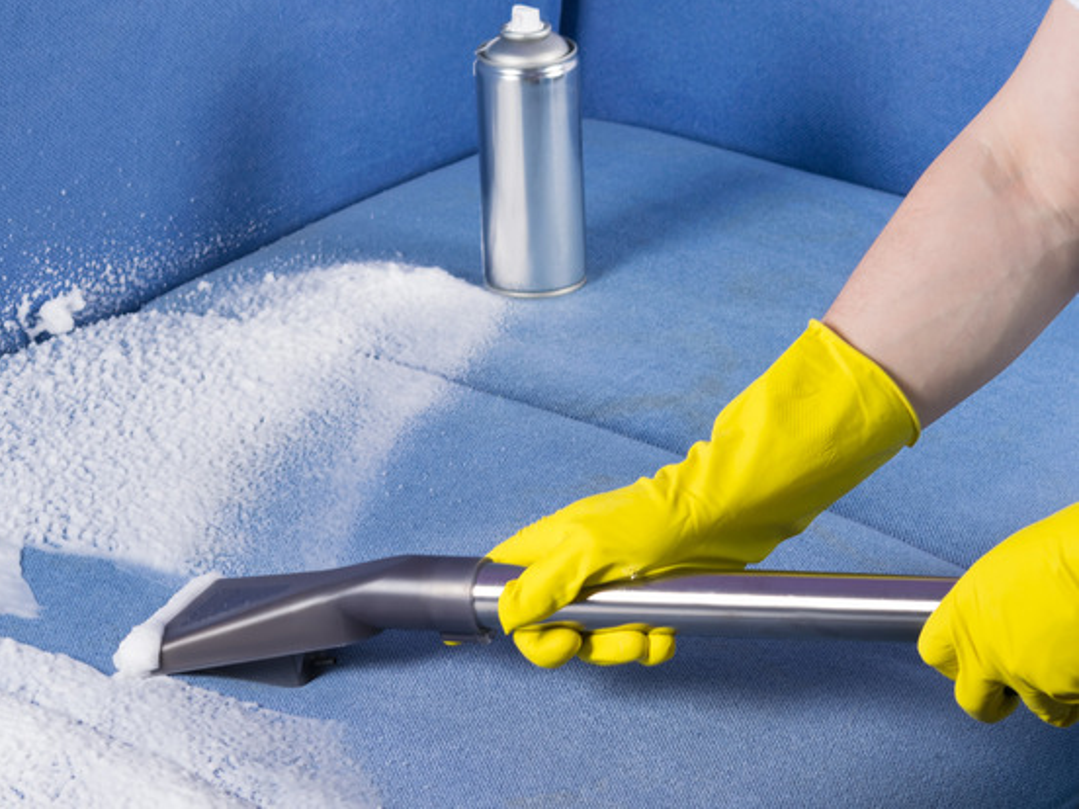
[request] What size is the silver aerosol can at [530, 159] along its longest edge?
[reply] 0.202 meters
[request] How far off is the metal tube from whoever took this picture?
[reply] 1.078 meters
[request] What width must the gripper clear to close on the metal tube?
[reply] 0.031 meters
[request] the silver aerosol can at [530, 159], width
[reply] 0.068 meters
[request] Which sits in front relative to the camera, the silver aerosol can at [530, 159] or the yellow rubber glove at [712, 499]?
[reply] the yellow rubber glove
